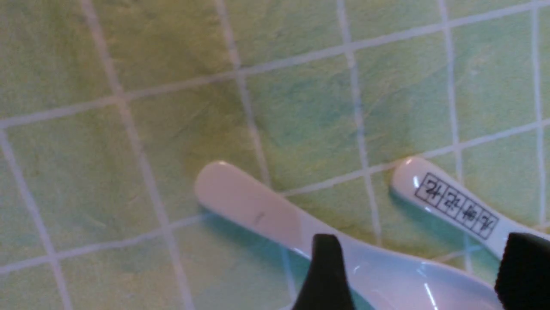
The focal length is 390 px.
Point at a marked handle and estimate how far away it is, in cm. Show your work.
Pixel: (455, 202)
Opposite edges: (453, 226), (472, 194)
Size in pixels = sqrt((472 - 453)**2 + (226 - 194)**2) = 37 px
Real size ~ 1.5 cm
Distance from the camera = focal length * real size / size in pixels = 390 * 1.5 / 37 = 15.8 cm
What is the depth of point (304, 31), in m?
0.136
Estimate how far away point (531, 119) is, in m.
0.165
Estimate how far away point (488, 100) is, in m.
0.159
